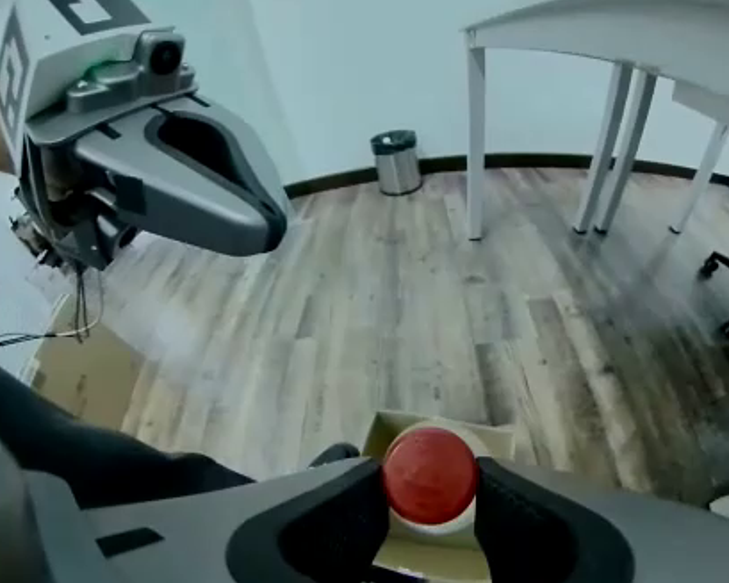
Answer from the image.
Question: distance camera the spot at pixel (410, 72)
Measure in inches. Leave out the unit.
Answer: 47.7

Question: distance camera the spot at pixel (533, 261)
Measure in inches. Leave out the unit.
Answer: 34.8

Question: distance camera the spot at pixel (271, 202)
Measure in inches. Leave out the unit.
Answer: 5.3

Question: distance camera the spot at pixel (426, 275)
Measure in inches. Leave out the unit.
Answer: 38.4

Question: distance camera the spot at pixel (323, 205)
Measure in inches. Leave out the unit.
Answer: 63.0

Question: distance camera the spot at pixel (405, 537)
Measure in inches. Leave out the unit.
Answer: 17.8

